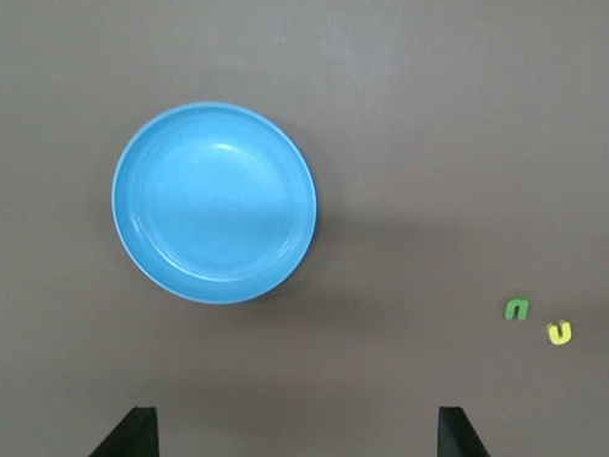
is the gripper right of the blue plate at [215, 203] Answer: Yep
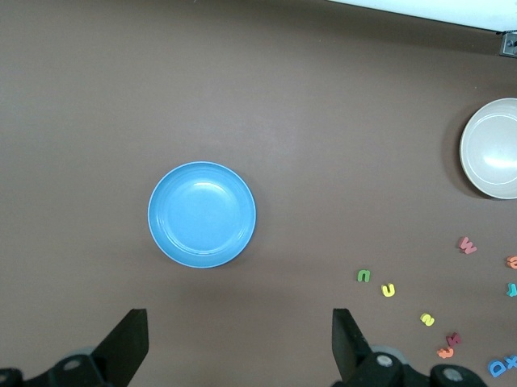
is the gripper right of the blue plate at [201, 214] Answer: Yep
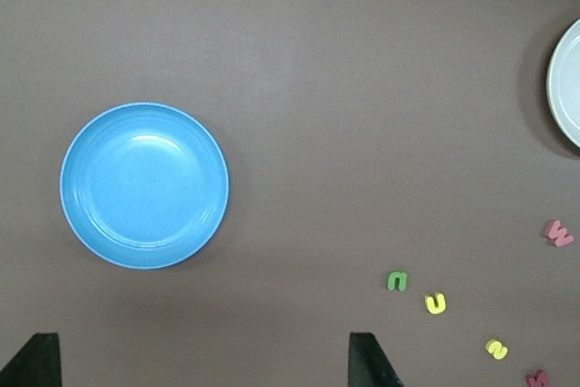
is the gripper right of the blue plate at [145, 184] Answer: Yep
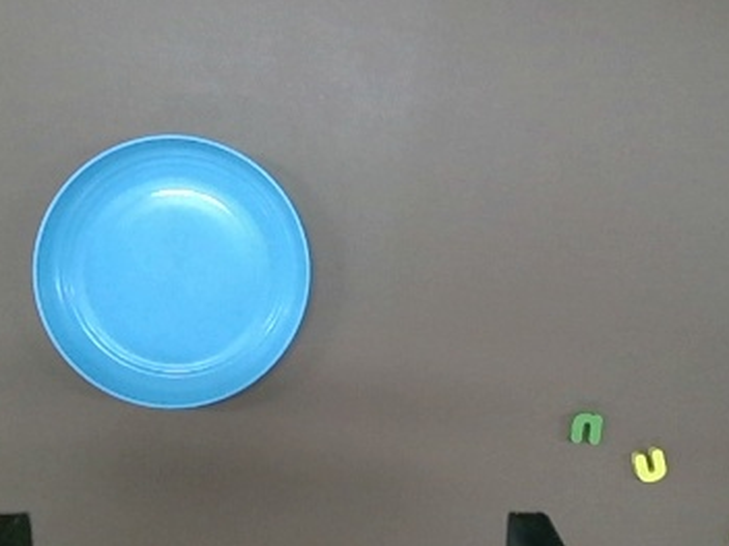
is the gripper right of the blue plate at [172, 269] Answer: Yep
